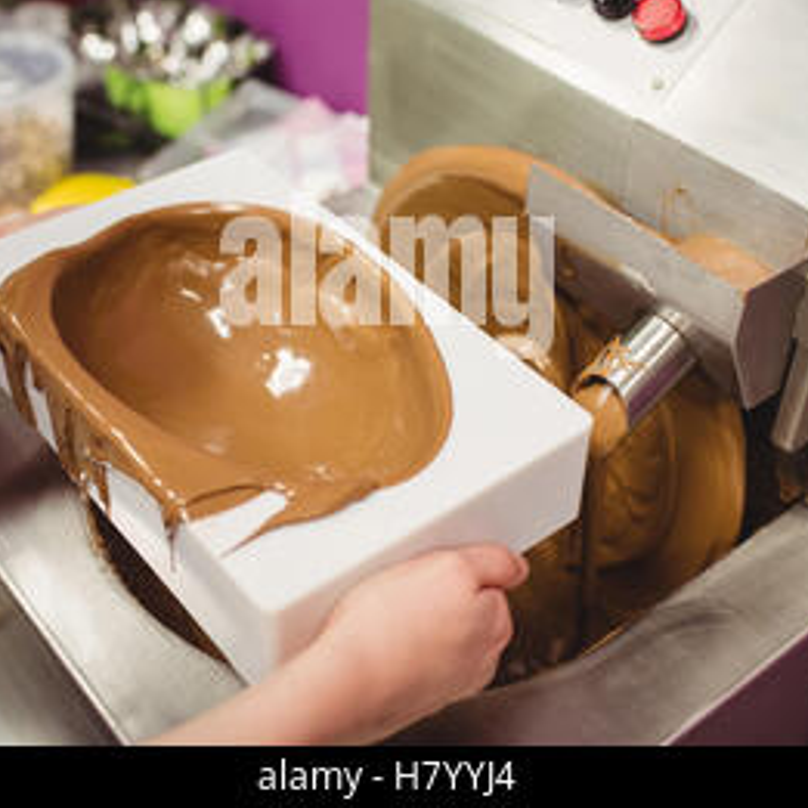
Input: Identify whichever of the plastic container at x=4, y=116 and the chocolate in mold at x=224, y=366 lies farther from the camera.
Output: plastic container
